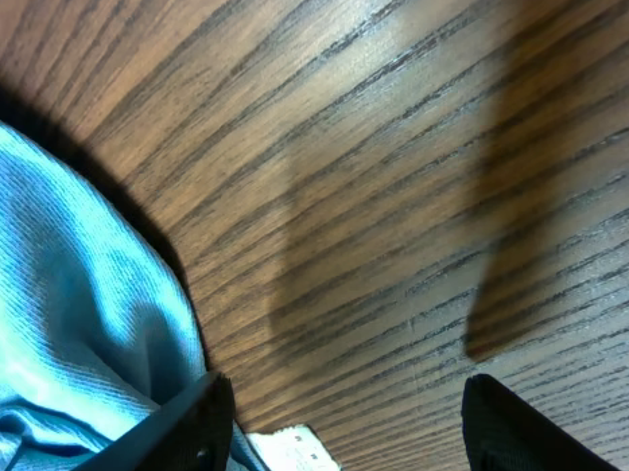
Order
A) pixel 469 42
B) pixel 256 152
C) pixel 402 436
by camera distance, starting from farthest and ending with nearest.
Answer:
pixel 402 436
pixel 256 152
pixel 469 42

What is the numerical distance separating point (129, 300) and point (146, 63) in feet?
0.182

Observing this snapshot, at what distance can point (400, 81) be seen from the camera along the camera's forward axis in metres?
0.078

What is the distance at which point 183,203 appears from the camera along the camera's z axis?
106mm

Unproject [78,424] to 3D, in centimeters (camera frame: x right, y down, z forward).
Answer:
(-5.7, 4.6, 11.0)

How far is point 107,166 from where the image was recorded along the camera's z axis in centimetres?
10.8

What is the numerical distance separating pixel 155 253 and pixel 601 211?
98 millimetres

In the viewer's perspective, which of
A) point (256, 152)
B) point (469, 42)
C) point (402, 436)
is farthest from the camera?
point (402, 436)

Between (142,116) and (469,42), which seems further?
(142,116)

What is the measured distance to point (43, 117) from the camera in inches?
4.24

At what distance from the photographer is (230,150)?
96mm

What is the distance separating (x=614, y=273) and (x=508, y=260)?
2.0cm

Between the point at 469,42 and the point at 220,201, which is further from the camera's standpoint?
the point at 220,201

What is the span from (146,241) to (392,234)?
6.0cm

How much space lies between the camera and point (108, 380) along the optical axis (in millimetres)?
105

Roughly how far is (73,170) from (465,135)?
0.281 ft

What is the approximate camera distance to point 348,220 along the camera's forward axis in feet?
0.309

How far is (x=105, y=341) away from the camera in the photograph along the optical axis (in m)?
0.111

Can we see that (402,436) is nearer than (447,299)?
No

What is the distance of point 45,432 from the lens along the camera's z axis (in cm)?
11.0

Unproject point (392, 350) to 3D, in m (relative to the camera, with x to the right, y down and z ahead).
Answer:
(0.019, 0.028, 0.107)

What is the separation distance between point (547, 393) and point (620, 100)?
0.067m

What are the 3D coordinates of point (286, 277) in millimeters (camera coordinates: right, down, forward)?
(-7, 10, 107)
